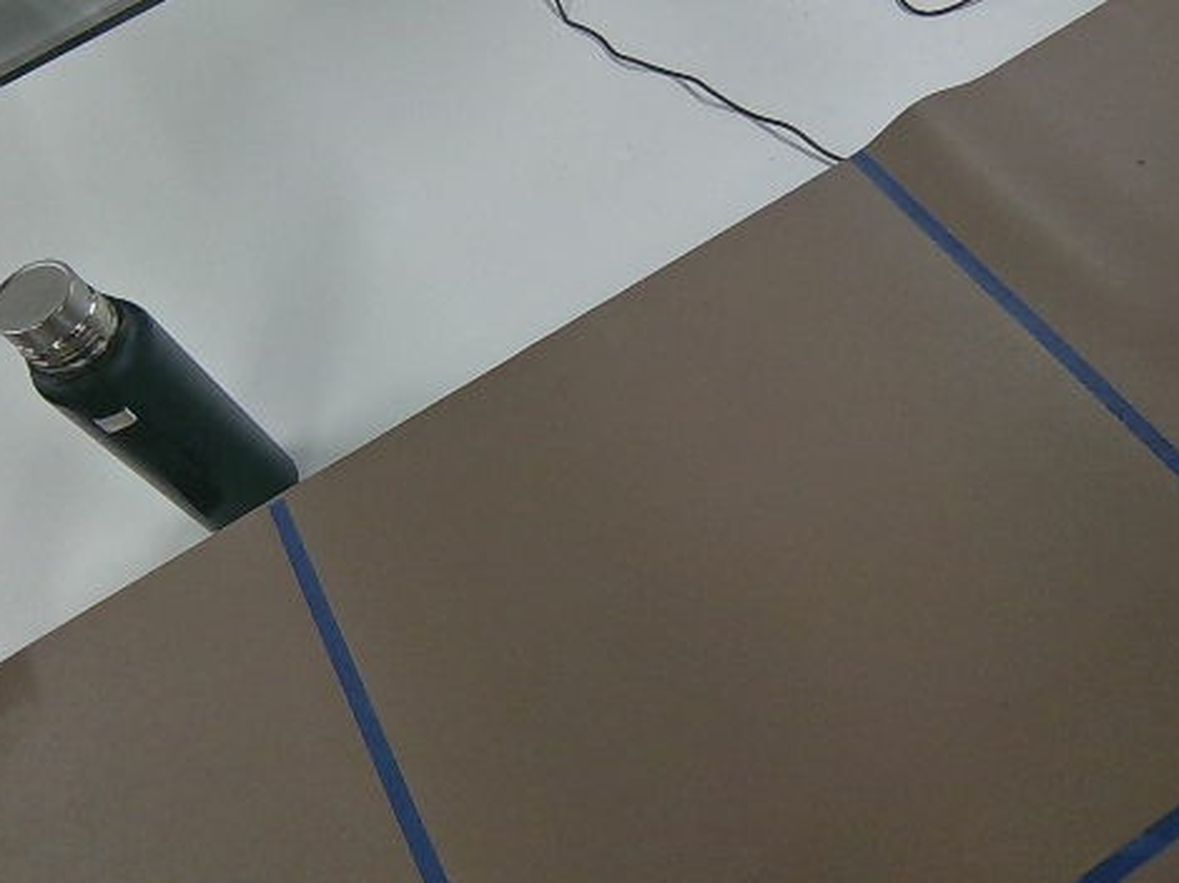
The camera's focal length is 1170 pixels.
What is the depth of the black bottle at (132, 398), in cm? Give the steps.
Actual size ≈ 6.7 cm
Endpoints: (94, 437), (183, 348)
Apparent size = √((183 − 94)² + (437 − 348)²) = 126 px
Depth = focal length × actual size ÷ apparent size = 1170 × 6.7 ÷ 126 = 62.2 cm
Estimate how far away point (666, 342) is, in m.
0.67
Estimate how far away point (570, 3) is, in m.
1.01
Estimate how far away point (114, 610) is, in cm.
63.9
